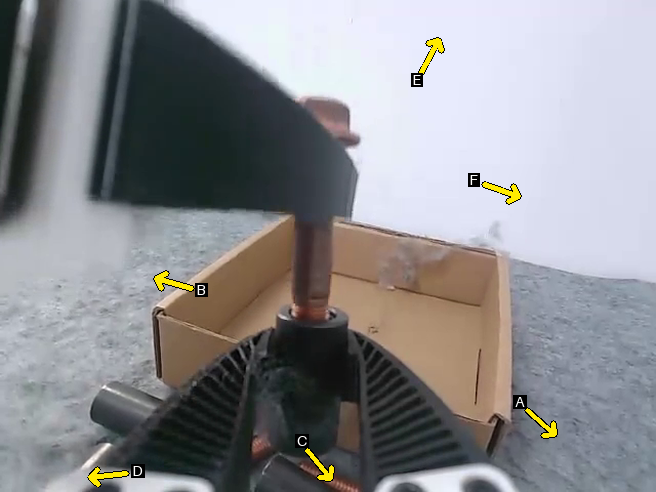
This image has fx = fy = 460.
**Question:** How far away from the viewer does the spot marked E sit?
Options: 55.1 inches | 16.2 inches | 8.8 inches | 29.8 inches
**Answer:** 16.2 inches

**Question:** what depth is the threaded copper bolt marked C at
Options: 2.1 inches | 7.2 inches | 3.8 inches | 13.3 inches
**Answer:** 7.2 inches

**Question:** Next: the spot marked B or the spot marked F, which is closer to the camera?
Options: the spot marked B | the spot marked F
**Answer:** the spot marked B

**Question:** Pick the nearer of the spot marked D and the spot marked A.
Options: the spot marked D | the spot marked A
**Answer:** the spot marked D

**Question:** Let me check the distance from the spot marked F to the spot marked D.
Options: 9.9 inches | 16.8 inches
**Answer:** 16.8 inches

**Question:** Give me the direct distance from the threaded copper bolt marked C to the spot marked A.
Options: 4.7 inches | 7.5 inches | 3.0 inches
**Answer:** 4.7 inches

